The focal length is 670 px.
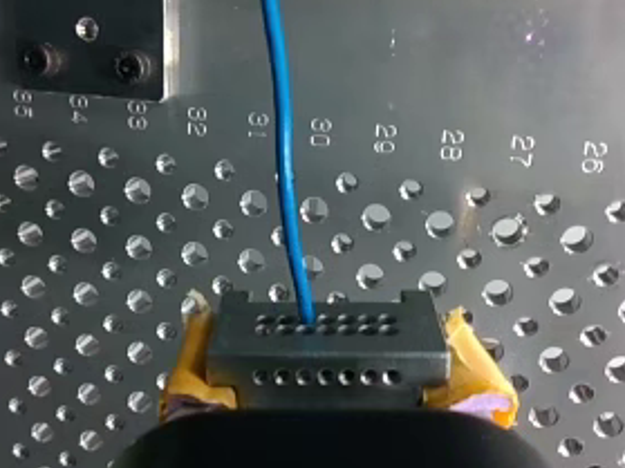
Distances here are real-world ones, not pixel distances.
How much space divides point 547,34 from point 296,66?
72 mm

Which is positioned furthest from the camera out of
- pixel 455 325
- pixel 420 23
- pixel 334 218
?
pixel 334 218

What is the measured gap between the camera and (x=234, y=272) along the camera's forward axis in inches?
8.92

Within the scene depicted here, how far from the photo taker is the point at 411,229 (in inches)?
8.32

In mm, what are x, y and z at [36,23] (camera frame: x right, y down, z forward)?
(-85, -65, 211)

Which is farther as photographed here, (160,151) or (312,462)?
(160,151)

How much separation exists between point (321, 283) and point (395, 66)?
0.07m

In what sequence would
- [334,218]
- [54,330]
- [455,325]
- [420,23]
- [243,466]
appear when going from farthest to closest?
1. [54,330]
2. [334,218]
3. [420,23]
4. [455,325]
5. [243,466]

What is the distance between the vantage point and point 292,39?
202mm

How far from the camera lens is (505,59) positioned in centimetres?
19.2

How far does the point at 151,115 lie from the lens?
216 millimetres

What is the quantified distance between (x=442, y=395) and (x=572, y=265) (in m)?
0.11

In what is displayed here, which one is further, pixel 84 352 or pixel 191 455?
pixel 84 352

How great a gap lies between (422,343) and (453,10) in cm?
11.4

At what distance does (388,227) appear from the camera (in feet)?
0.70

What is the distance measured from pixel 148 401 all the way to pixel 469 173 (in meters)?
0.14

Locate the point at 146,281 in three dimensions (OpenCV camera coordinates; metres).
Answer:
(-0.057, 0.016, 0.234)

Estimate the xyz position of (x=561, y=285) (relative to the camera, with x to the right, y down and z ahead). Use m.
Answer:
(0.076, 0.016, 0.207)

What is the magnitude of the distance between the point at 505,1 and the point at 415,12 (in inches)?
0.97

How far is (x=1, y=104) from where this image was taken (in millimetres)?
225

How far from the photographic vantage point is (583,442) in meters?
0.22

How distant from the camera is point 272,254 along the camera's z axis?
222 millimetres
